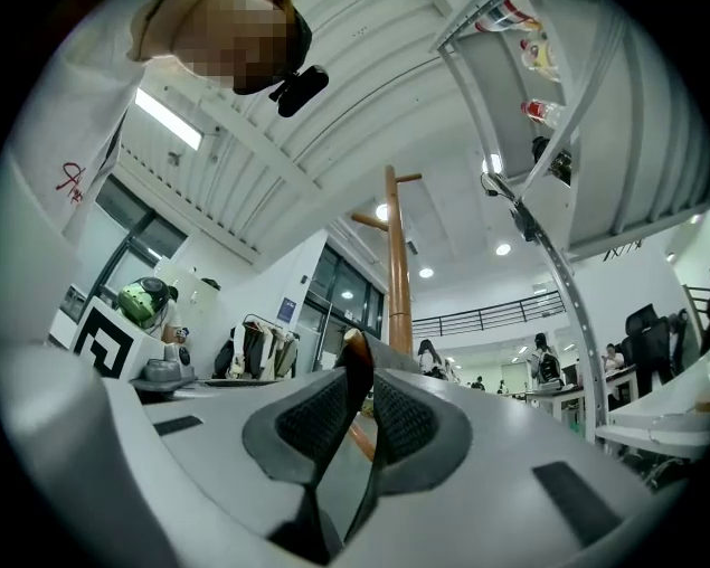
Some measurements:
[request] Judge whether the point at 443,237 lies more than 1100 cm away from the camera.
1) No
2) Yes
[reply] 1) No
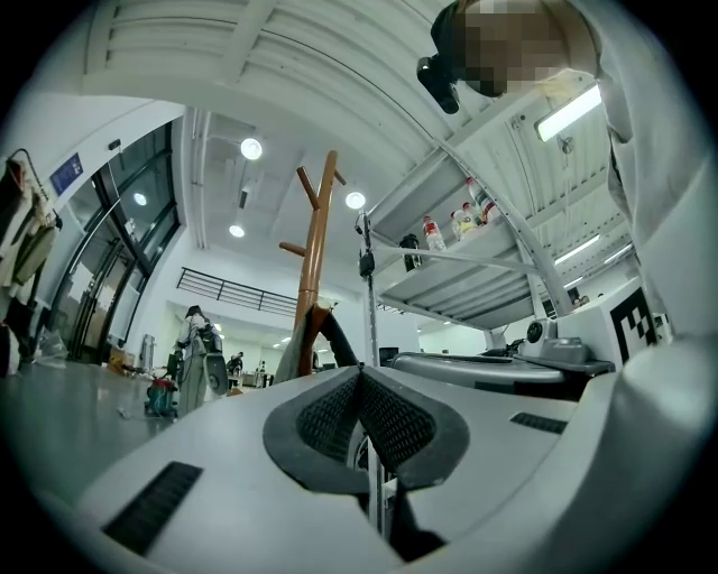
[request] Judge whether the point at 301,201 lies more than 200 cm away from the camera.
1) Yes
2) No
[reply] 1) Yes
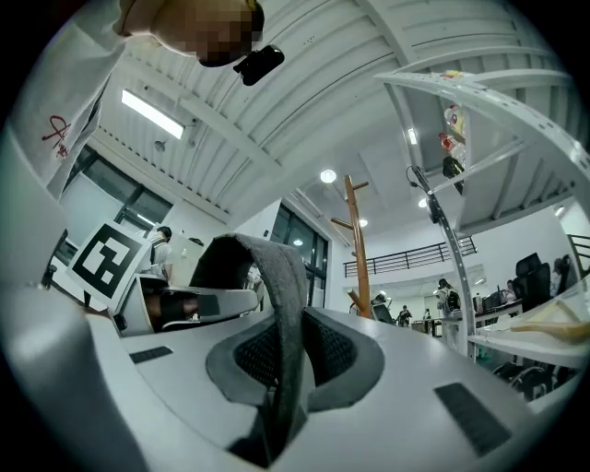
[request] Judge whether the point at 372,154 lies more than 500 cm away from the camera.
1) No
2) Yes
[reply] 1) No
